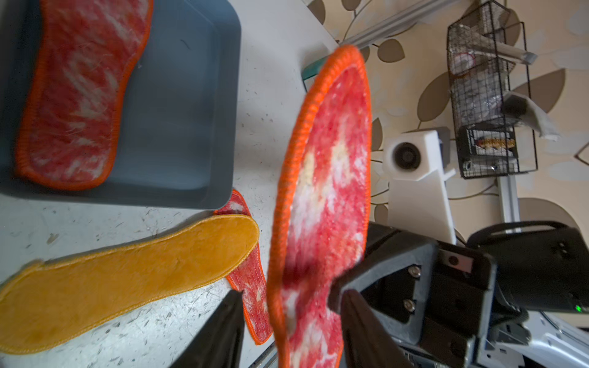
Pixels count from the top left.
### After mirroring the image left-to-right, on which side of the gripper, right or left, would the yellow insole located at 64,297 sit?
Right.

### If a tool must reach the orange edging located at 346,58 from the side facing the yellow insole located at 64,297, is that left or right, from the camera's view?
Left.

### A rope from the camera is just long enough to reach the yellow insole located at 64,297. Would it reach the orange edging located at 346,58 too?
Yes.

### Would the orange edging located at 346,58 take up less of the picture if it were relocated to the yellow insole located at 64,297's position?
Yes.

